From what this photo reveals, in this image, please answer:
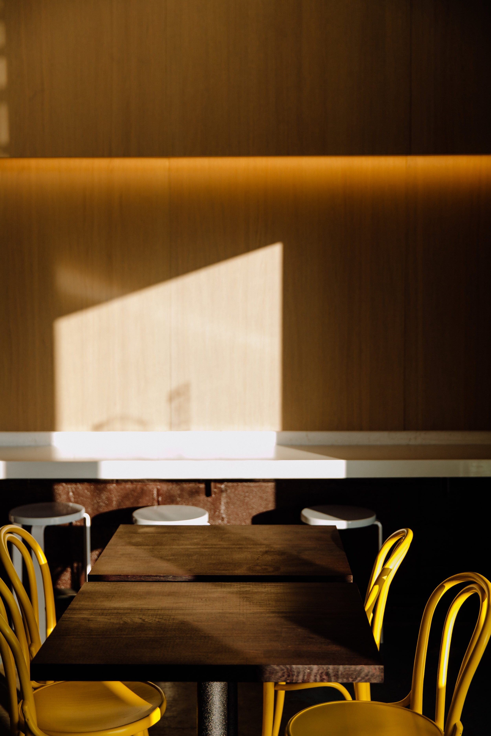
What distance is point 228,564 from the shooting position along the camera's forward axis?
174 cm

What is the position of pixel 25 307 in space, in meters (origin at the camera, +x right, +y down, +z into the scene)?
(-1.32, -0.36, 3.64)

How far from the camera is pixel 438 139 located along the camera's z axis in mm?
3238

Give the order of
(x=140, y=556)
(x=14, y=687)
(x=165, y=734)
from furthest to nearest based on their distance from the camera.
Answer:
1. (x=165, y=734)
2. (x=140, y=556)
3. (x=14, y=687)

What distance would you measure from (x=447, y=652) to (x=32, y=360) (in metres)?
2.91

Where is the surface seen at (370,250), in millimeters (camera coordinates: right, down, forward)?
(747, -702, 3607)

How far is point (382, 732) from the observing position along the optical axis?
1.44 meters

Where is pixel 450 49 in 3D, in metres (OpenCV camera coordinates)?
(1.11, -1.72, 3.27)

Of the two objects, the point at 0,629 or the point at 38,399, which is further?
the point at 38,399

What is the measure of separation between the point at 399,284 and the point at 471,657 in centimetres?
258

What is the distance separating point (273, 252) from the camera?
11.9 feet

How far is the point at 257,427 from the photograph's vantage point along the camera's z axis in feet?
12.0

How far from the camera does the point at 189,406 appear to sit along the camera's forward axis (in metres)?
3.64

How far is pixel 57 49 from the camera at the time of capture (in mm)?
3295

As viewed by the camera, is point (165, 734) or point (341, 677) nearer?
point (341, 677)

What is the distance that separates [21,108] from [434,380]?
9.16 feet

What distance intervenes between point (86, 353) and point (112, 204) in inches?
35.8

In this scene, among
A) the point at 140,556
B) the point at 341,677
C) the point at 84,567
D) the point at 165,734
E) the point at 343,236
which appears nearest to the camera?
the point at 341,677

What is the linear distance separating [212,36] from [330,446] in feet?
7.76

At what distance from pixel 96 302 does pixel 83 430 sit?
78cm

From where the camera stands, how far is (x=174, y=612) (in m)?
1.40

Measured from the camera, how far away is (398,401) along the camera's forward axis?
3.62 meters
